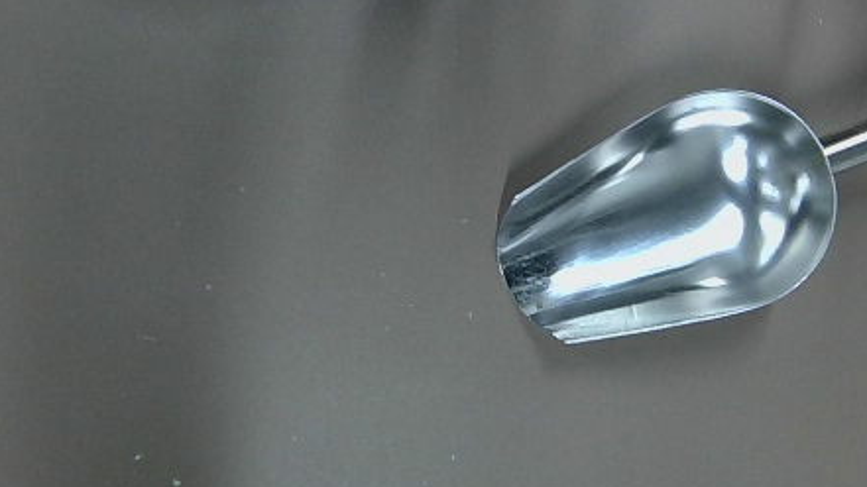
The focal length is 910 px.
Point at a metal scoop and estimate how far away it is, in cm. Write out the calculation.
Position in the image: (694, 216)
Edge pixels: (738, 90), (783, 296)
Apparent size = √((783 - 738)² + (296 - 90)²) = 211 px
Physical size ≈ 9.3 cm
Depth = focal length × physical size / apparent size = 910 × 9.3 / 211 = 40.1 cm
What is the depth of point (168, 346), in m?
0.387
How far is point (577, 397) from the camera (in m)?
0.415
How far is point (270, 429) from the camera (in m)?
0.391
